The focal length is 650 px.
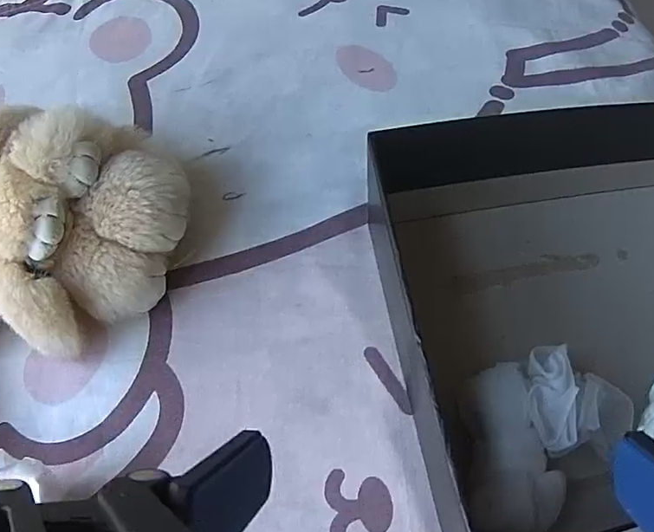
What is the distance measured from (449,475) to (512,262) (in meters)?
0.136

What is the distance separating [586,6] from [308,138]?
227mm

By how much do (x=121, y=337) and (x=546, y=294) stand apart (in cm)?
20.3

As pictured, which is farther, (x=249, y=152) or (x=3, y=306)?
(x=249, y=152)

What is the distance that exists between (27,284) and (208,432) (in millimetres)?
103

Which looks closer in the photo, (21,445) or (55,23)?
(21,445)

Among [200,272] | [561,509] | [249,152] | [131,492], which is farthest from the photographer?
[249,152]

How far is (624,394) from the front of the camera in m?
0.243

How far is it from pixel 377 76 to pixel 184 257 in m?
0.156

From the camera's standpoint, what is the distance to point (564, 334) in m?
0.281

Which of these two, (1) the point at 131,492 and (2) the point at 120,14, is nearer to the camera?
(1) the point at 131,492

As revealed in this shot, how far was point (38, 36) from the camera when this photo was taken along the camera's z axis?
0.419 meters

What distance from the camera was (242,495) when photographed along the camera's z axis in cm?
12.2

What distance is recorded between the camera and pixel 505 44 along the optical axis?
1.259 feet

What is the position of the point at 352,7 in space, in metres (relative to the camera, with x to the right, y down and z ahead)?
(0.013, -0.173, 0.410)

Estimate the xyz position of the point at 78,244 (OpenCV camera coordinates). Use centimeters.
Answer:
(-11.3, -1.0, 27.9)

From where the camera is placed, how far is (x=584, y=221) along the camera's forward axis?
0.310 meters

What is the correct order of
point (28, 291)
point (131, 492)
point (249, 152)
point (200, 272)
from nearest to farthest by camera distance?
point (131, 492) → point (28, 291) → point (200, 272) → point (249, 152)

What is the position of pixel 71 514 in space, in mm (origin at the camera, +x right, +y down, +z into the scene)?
(-41, 38, 91)

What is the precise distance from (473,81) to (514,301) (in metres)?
0.149

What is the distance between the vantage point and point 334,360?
0.286 m

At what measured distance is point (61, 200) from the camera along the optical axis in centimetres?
27.4

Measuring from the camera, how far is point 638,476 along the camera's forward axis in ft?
0.370
